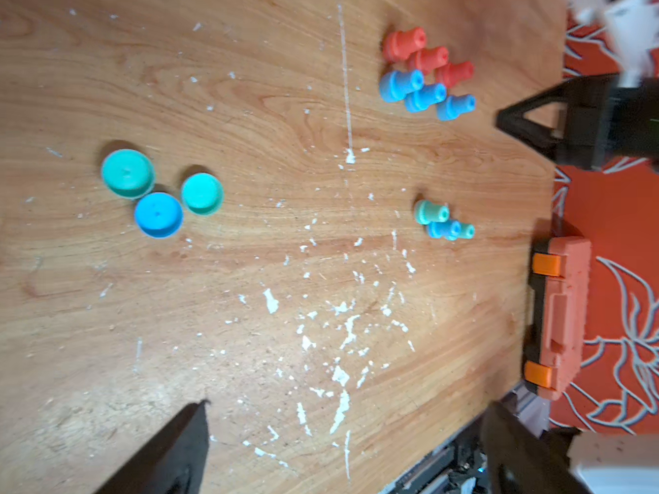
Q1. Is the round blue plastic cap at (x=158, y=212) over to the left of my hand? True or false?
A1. True.

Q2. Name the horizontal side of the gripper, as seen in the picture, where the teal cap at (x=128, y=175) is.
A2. Left.

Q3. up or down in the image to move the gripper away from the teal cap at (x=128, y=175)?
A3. Down.

